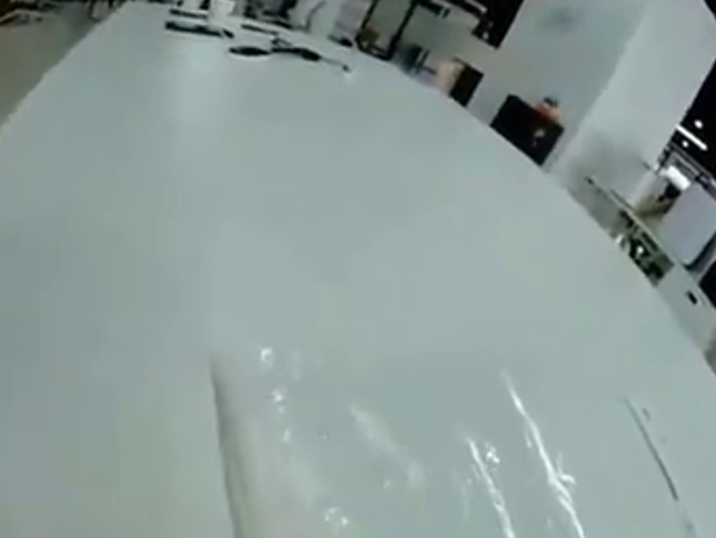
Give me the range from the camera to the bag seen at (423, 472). 7.9 in from the camera.
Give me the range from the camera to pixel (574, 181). 106.3 in from the camera.
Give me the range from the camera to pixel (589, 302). 20.5 in from the camera.
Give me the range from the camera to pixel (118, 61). 20.6 in from the camera.
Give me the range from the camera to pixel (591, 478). 10.1 in from the camera.
